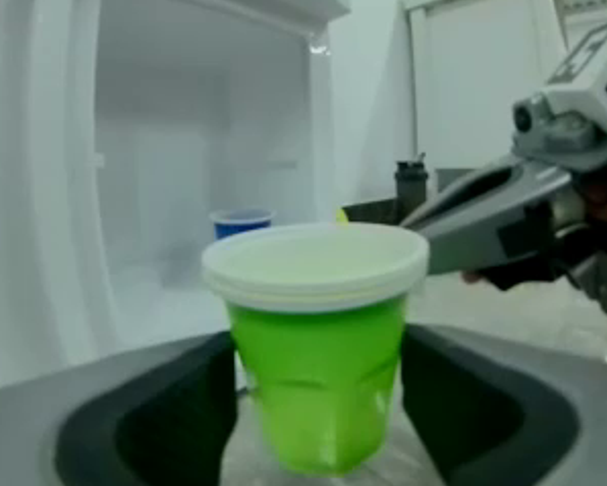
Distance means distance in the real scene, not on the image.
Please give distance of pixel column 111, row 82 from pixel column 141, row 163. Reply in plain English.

Measured point to point, pixel column 111, row 82 and pixel column 141, row 163 are 0.111 metres apart.

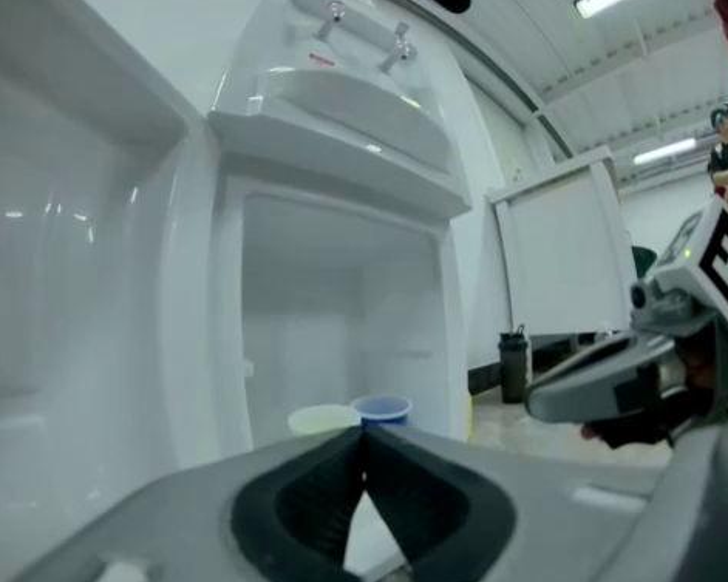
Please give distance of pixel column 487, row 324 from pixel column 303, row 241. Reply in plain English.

Measured point to point, pixel column 487, row 324 and pixel column 303, row 241 are 0.738 metres apart.

